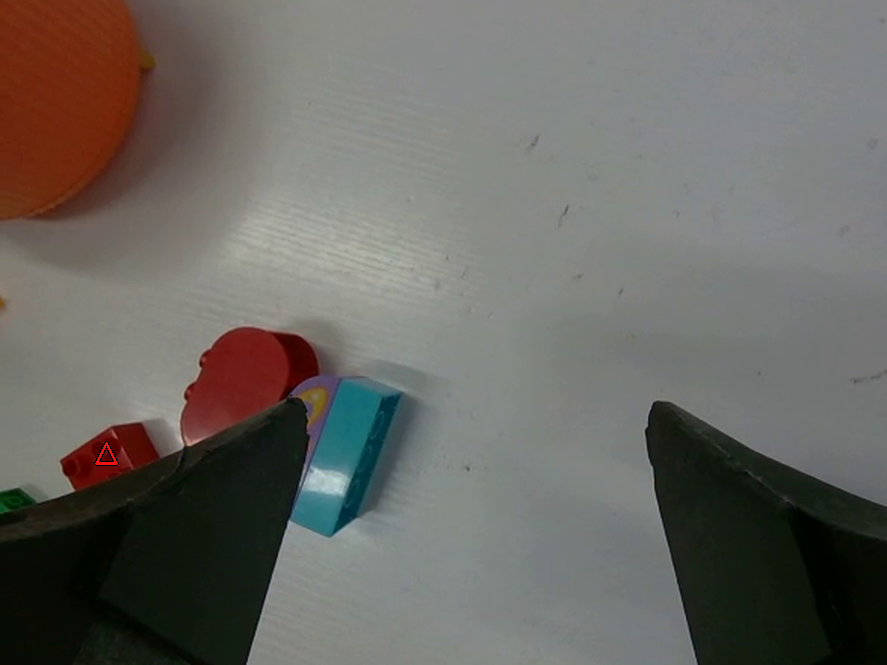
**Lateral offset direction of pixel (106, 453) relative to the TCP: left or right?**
Left, I think.

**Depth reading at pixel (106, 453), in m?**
It's roughly 0.268 m from the lens.

